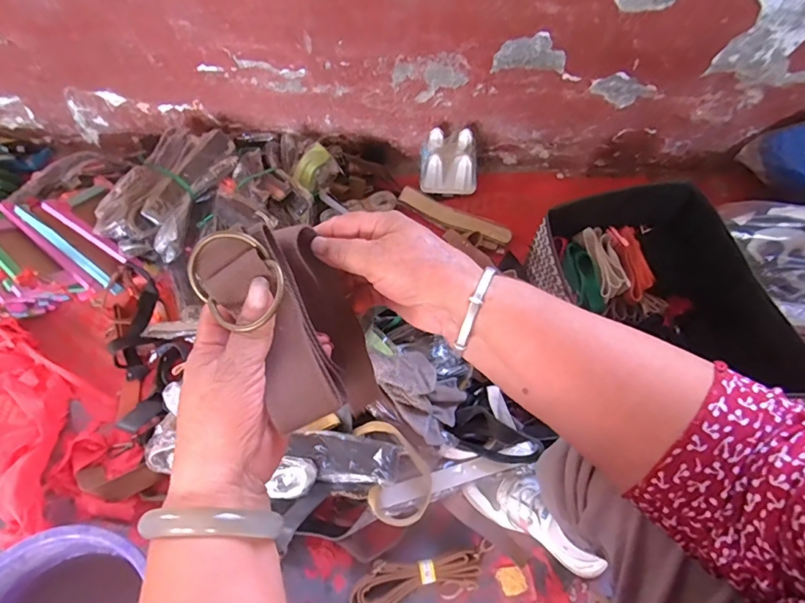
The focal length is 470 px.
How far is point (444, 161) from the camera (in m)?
0.965
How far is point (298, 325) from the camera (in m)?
0.258
